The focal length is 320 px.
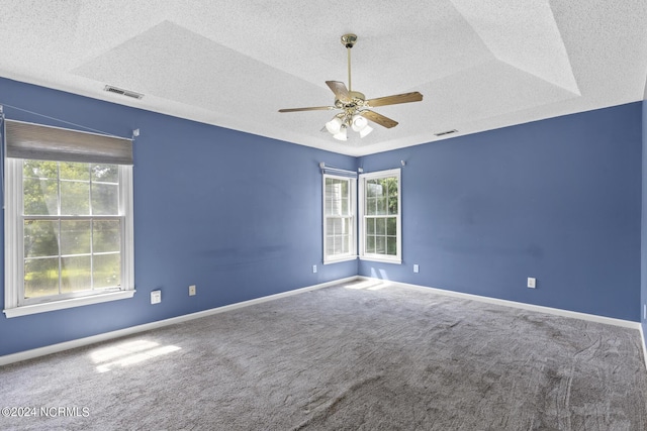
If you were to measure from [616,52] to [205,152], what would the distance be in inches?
158

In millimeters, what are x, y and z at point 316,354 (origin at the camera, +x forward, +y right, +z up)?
(2875, -58, -1238)

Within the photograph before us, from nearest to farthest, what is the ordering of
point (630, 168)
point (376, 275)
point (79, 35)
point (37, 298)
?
point (79, 35) → point (37, 298) → point (630, 168) → point (376, 275)

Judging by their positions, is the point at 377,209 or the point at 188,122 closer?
the point at 188,122

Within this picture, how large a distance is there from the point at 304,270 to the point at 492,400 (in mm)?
3439

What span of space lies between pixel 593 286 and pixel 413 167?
2822mm

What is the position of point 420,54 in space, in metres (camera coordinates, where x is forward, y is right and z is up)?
(2.68, 0.80, 1.34)

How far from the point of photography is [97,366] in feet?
8.75

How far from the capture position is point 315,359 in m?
2.78

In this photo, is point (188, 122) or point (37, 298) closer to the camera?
point (37, 298)

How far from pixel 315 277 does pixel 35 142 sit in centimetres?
391

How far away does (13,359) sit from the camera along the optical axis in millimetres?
2758

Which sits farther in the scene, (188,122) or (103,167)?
(188,122)

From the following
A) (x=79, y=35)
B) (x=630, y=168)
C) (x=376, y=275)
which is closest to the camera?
(x=79, y=35)

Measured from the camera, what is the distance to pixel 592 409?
2.05 m

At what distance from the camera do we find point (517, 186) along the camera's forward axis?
4277 mm

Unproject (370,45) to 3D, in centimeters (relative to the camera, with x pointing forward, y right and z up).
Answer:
(254, 37, 133)

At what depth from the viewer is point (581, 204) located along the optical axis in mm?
3770

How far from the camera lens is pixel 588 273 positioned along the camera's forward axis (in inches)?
147

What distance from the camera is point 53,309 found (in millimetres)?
2941

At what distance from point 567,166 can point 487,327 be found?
2.16 metres

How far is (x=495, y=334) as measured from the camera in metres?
3.31

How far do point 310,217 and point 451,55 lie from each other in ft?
10.7
